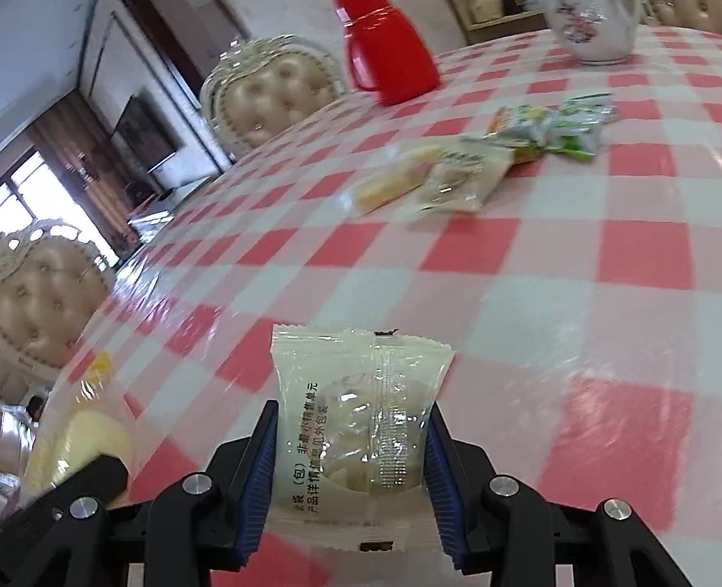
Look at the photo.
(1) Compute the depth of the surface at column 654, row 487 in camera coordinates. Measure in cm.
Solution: About 9.3cm from the camera.
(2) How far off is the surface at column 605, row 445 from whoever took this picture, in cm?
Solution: 11.5cm.
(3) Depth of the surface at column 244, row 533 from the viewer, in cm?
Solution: 6.5cm from the camera.
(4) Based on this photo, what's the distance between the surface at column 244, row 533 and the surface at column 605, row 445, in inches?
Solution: Close to 4.9in.
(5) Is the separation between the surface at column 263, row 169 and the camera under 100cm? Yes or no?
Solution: yes
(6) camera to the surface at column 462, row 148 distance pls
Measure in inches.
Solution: 10.3in, roughly.
